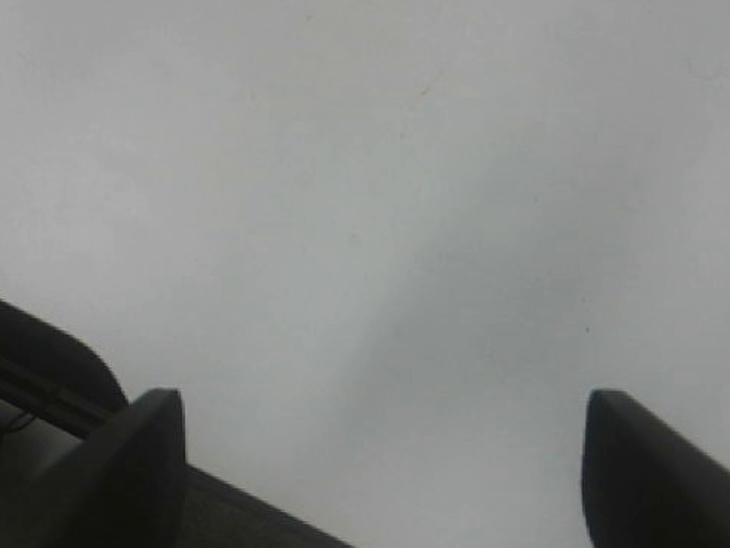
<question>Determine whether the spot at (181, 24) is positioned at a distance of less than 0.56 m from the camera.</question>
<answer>yes</answer>
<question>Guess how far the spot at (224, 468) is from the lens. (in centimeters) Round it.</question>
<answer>32 cm</answer>
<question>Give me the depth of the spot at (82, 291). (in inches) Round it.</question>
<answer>12 in</answer>
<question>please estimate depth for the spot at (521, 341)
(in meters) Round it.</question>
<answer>0.33 m</answer>
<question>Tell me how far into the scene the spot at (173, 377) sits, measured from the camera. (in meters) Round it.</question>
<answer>0.32 m</answer>
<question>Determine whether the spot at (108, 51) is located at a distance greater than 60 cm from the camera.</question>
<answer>no</answer>
